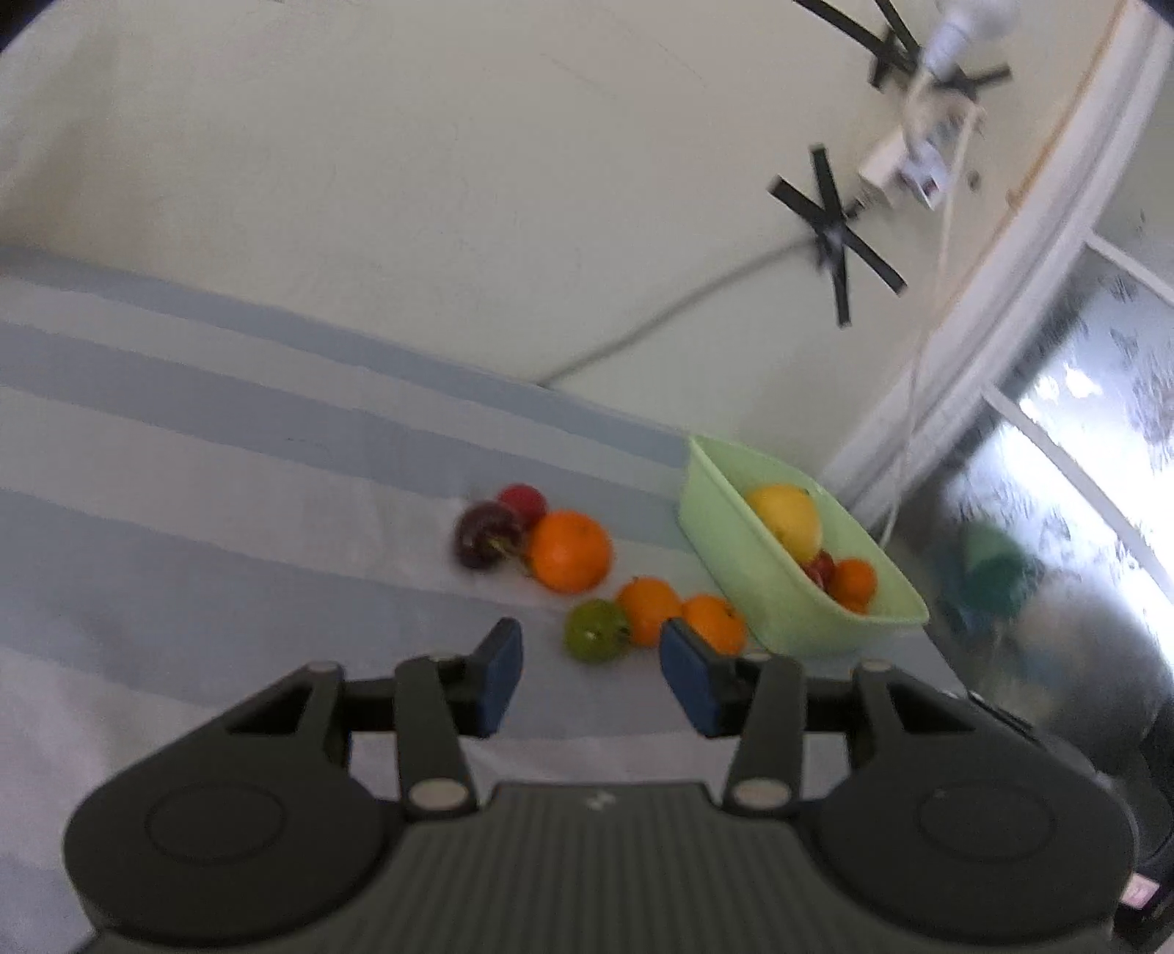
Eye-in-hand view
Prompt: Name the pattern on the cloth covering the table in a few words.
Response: wide grey and white stripes

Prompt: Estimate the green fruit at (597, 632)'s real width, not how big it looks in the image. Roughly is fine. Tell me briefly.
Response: About 3 centimeters across.

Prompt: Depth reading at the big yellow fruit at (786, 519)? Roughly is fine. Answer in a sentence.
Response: It's 33 centimeters away.

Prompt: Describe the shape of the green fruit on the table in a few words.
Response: round, roughly spherical

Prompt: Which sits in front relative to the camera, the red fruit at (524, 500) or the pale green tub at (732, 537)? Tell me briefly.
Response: Looks like the red fruit.

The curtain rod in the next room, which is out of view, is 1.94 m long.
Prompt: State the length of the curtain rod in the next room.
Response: 1.94 m

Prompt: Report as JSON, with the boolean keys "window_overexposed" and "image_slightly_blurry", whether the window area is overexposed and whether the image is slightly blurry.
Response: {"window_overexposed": true, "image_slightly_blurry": true}

